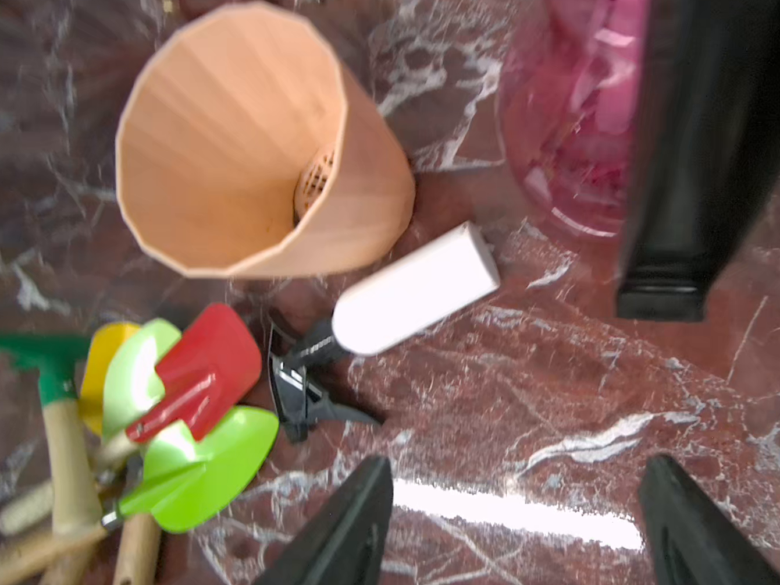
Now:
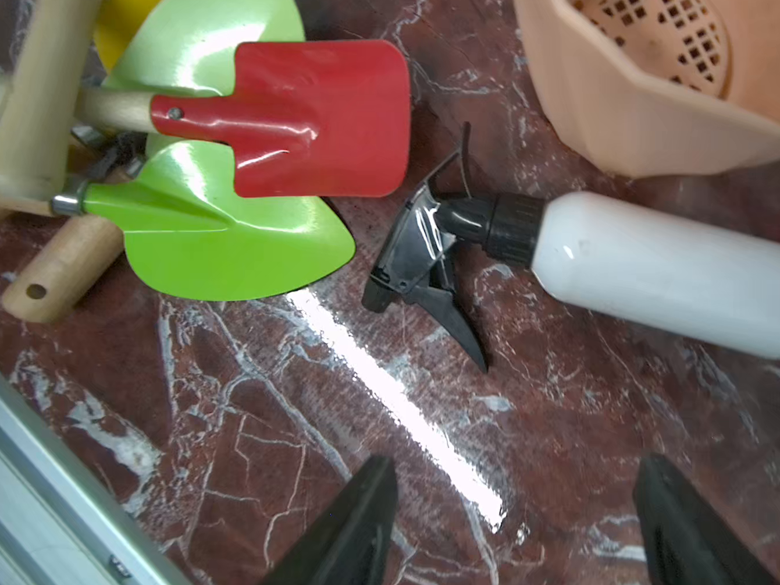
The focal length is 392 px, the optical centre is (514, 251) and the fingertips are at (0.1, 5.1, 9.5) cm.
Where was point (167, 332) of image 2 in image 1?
[211, 554]
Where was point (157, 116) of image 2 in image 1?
[132, 436]
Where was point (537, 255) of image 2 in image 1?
[341, 342]
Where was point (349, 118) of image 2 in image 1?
[223, 355]
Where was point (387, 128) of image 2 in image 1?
[241, 344]
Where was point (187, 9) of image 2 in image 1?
[119, 372]
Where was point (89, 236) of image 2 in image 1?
[136, 530]
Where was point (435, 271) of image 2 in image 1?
[309, 393]
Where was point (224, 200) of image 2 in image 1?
[196, 450]
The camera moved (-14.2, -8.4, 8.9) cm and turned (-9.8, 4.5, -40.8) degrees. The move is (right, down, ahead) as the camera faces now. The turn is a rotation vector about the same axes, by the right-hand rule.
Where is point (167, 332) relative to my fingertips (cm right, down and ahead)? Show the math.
Match in image 1: (211, 554)
Lens distortion: small, but non-square pixels can throw off triangulation
Depth by eye ≈ 20.7 cm
Right of the camera ≈ -18.4 cm
Down from the camera ≈ 4.0 cm
Offset = (right, down, depth) - fingertips = (-18.4, 4.0, 20.7) - (0.1, 5.1, 9.5) = (-18.5, -1.1, 11.2) cm
Would the fingertips close on that exact spot? no
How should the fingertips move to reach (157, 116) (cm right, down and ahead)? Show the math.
Match in image 1: (132, 436)
Lens distortion: small, but non-square pixels can throw off triangulation
Depth by eye ≈ 18.1 cm
Right of the camera ≈ -16.5 cm
Down from the camera ≈ -5.8 cm
Offset = (right, down, depth) - fingertips = (-16.5, -5.8, 18.1) - (0.1, 5.1, 9.5) = (-16.6, -10.9, 8.6) cm
Would the fingertips close on that exact spot? no
